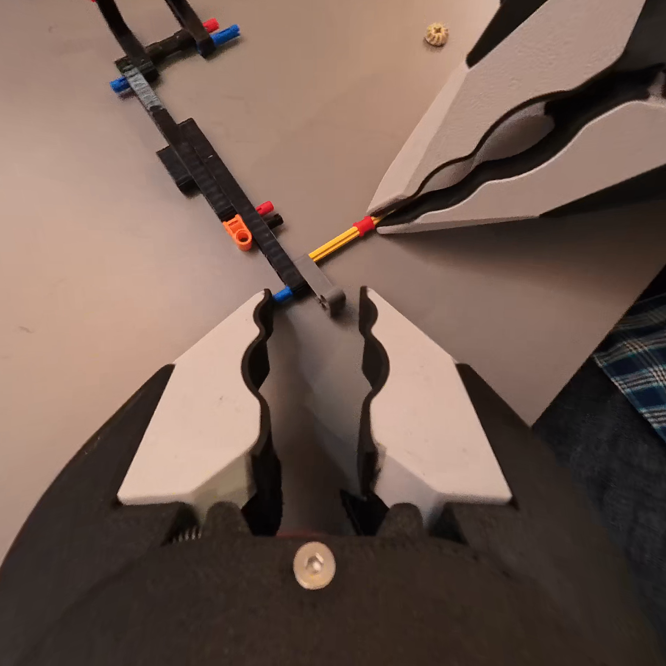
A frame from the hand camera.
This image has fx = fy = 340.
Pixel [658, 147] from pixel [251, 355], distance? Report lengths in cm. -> 13.9 cm
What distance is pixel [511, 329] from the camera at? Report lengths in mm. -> 161 mm
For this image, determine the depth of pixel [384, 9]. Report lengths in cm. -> 19.2 cm
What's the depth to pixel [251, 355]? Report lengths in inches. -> 3.8 in
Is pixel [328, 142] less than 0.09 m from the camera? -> Nope
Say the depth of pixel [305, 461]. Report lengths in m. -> 0.141 m
